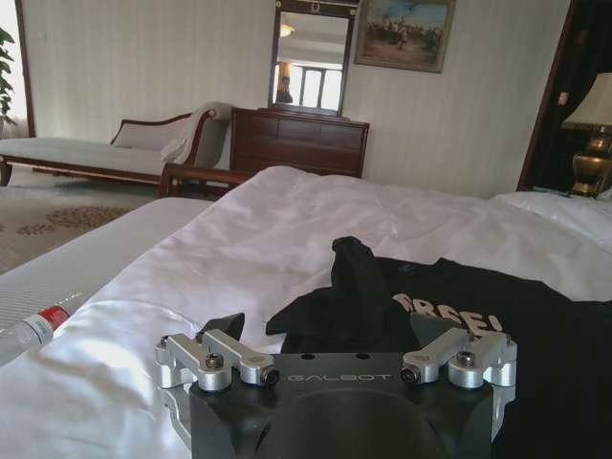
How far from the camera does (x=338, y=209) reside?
43.92 inches

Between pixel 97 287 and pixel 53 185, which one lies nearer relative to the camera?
pixel 97 287

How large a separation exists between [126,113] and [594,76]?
165.56 inches

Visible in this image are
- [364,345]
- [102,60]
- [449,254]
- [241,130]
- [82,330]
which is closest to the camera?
[82,330]

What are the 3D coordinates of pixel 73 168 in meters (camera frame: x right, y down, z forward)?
(-1.945, -0.547, 3.101)

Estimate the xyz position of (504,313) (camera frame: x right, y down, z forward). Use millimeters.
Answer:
(311, 124, 593)

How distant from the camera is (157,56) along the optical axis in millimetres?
3515

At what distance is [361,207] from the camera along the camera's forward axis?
45.52 inches

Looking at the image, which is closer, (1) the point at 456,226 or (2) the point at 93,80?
(1) the point at 456,226

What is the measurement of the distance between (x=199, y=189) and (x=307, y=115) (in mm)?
1383

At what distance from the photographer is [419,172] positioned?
369.5cm

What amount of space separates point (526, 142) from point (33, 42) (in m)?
4.758

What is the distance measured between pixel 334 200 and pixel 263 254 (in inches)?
22.88

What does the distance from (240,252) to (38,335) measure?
345 millimetres

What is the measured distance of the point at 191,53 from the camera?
137.33 inches

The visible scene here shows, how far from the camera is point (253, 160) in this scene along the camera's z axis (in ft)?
10.703

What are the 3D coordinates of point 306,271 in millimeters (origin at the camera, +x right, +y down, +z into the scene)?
(-2, 66, 685)

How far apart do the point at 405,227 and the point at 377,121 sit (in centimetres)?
280.9

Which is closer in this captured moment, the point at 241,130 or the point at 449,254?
the point at 449,254

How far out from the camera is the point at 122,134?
142.38 inches

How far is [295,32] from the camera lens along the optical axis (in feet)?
10.996

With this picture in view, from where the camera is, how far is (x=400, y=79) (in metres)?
3.463

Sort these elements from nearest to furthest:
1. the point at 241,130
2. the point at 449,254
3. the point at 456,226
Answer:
the point at 449,254, the point at 456,226, the point at 241,130
